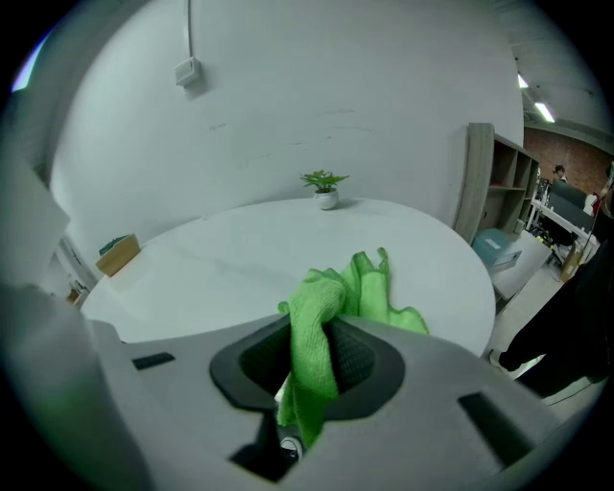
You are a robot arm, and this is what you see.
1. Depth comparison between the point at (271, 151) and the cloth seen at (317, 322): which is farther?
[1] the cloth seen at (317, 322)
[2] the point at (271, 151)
2
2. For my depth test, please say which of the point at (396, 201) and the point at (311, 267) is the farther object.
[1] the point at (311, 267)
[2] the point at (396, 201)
2
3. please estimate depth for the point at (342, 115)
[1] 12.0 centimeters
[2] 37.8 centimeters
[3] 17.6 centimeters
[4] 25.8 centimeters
2
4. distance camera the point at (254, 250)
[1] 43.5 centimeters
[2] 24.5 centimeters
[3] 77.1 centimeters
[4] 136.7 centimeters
2
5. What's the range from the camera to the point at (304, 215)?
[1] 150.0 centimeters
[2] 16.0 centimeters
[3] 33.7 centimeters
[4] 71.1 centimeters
3
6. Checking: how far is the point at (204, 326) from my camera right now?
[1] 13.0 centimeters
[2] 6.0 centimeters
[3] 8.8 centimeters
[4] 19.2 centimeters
1
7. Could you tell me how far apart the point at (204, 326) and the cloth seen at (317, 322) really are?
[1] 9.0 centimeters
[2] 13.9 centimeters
2
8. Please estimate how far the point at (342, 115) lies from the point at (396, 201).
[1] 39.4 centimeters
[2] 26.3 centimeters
1
